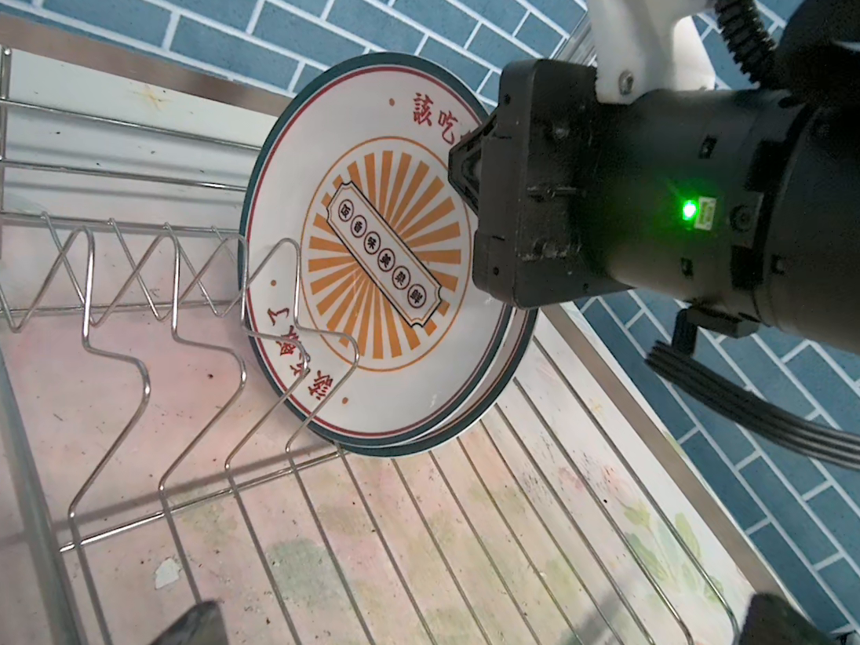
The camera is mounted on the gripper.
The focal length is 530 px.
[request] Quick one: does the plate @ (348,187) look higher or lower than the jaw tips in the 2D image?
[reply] Higher
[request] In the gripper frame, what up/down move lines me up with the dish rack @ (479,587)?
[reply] Down 19.6 centimeters
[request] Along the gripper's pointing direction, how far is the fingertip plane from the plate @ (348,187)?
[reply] About 23.1 centimeters
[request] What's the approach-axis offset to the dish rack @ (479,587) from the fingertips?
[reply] About 15.8 centimeters
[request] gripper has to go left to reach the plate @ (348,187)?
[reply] Yes
